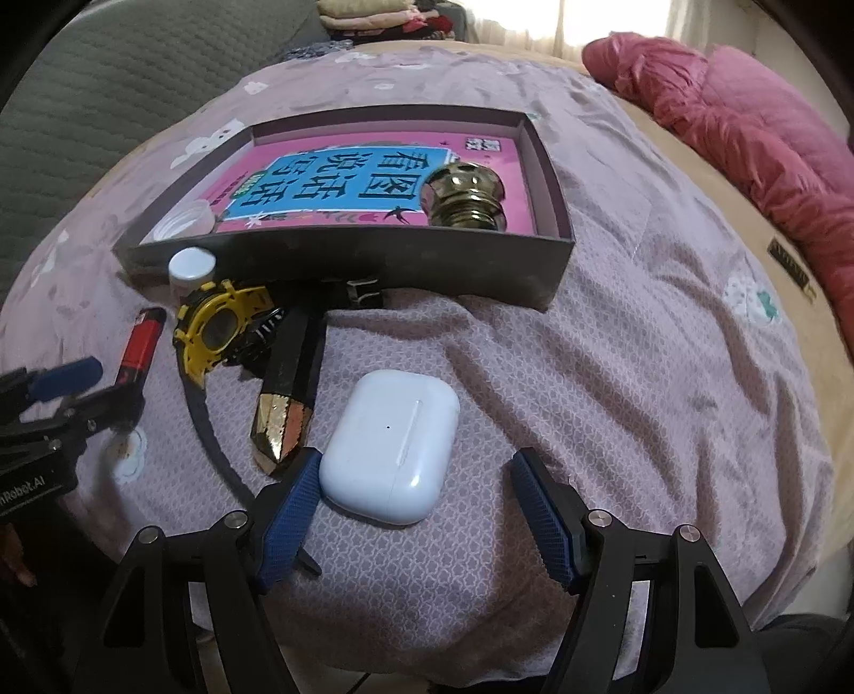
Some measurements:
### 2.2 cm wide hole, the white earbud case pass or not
no

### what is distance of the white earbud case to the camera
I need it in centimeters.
10.5

